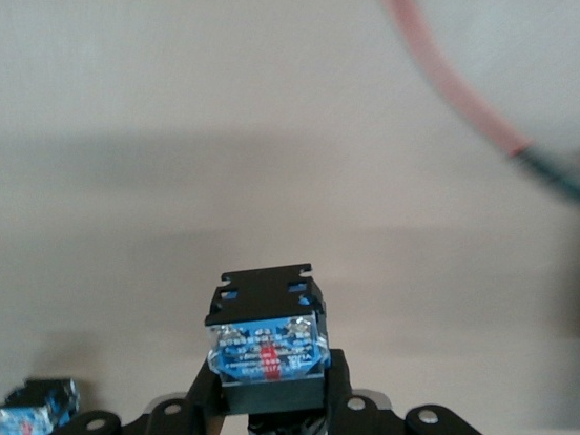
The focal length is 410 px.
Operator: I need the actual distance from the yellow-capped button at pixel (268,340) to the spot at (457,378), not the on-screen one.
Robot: 18.9 cm
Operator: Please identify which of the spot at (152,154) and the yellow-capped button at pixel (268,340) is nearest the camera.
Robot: the yellow-capped button at pixel (268,340)
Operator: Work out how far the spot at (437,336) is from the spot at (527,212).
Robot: 9.1 cm
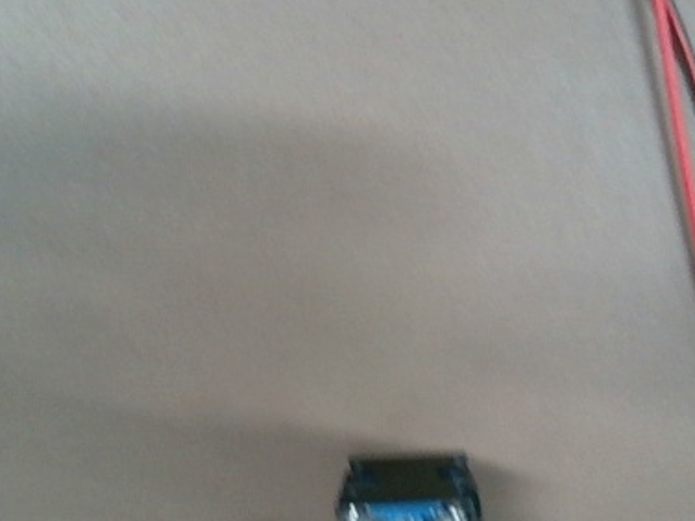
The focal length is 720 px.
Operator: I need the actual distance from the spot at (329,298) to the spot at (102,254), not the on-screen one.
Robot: 6.0 cm
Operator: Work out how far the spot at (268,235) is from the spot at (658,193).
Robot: 9.5 cm
